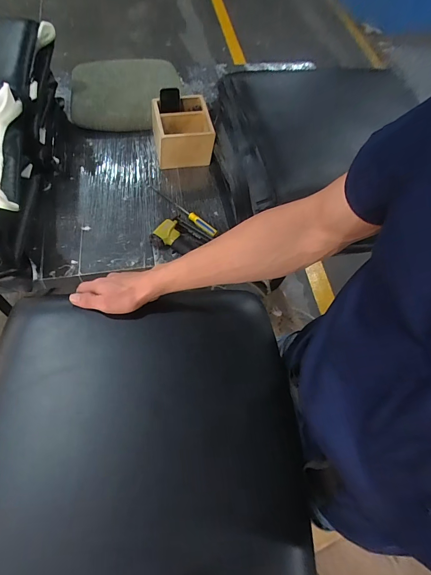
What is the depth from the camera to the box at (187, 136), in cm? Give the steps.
Edges: (183, 96), (183, 168)
Real span across the view ≈ 26.9 cm
Span in the image = 168 - 96 = 72 px
Focal length ≈ 330 px
Depth = focal length × real span / span in the image = 330 × 26.9 / 72 = 123.3 cm
